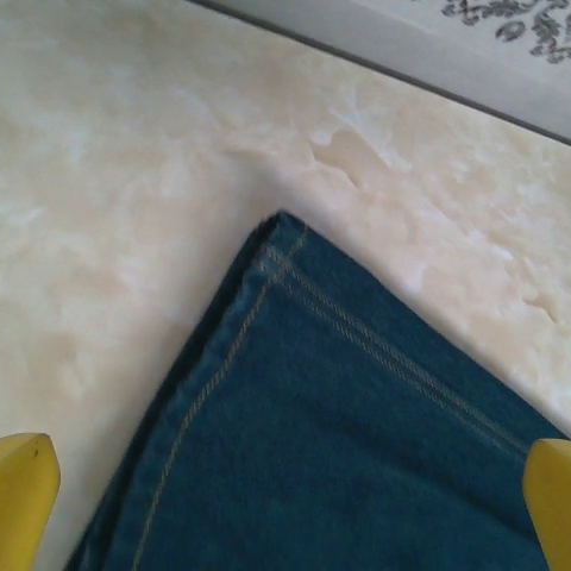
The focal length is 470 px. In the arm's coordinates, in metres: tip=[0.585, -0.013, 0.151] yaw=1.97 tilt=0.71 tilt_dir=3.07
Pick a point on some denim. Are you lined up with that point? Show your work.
Denim: at (317, 433)
Going straight down, the gripper lands at: (192, 410)
Gap right in the image ≈ 0.059 m
Gap up in the image ≈ -0.012 m
Image right, in the arm's axes = (cos(yaw), sin(yaw)) = (cos(1.97), sin(1.97)) = (-0.389, 0.921)
Image up, in the arm's axes = (-sin(yaw), cos(yaw)) = (-0.921, -0.389)
Move = gap right × image right + gap up × image up = 0.059 × (-0.389, 0.921) + (-0.012) × (-0.921, -0.389) = (-0.012, 0.059) m
New position = tip + move = (0.585, -0.013) + (-0.012, 0.059) = (0.573, 0.046) m
Distance to move = √((-0.012)² + 0.059²) = 0.060 m
Lined up (within 0.02 m)? 0.060 ≥ 0.02, so no
